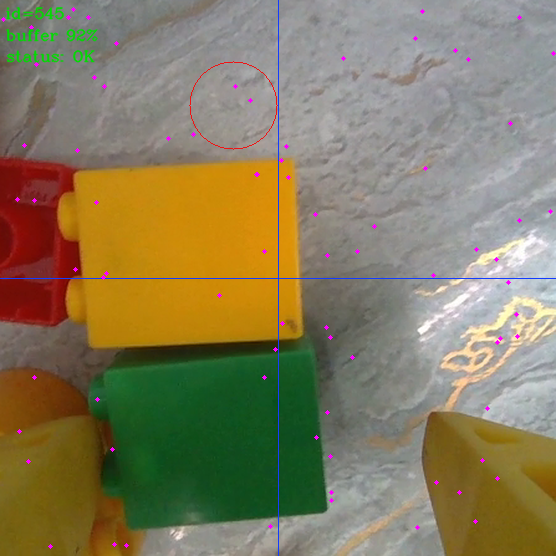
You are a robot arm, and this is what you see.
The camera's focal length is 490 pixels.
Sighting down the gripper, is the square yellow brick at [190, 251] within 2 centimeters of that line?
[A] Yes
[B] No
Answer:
B
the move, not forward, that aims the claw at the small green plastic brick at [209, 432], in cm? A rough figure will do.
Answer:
Left 1 centimeter, up 1 centimeter
